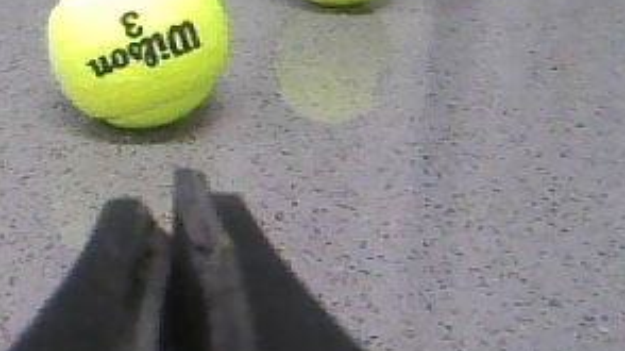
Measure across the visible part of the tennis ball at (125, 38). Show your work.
Physical span ~ 6.6 cm
Opposite edges: (47, 38), (228, 38)
Span in the image = 228 - 47 = 181 px
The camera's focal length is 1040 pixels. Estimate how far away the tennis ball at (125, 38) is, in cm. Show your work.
Depth = focal length * physical span / span in the image = 1040 * 6.6 / 181 = 37.9 cm
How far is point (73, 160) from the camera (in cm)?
37.2
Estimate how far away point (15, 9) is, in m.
0.538
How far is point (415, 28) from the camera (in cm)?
51.7
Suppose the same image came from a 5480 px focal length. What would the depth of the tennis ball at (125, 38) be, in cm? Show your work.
Depth = focal length * physical span / span in the image = 5480 * 6.6 / 181 = 199.8 cm
